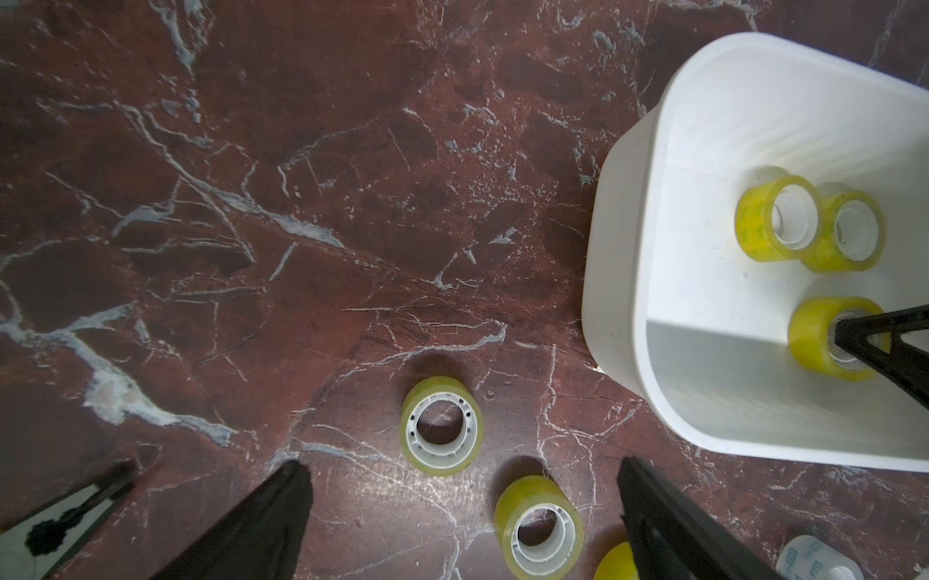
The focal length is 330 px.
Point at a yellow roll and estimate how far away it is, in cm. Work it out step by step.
Position in the image: (779, 222)
Edges: (774, 181), (782, 260)
Size in the image = √((782 − 774)² + (260 − 181)²) = 79 px
Actual size ≈ 4.4 cm
Distance from the camera = focal length × actual size / size in the image = 330 × 4.4 / 79 = 18.4 cm
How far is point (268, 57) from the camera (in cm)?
16.3
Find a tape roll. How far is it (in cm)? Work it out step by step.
Position in the image: (546, 560)
Edges: (499, 542), (579, 515)
Size in the image = √((579 − 499)² + (542 − 515)²) = 84 px
Actual size ≈ 4.5 cm
Distance from the camera = focal length × actual size / size in the image = 330 × 4.5 / 84 = 17.7 cm
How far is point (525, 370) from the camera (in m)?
0.187
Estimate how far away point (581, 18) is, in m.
0.193
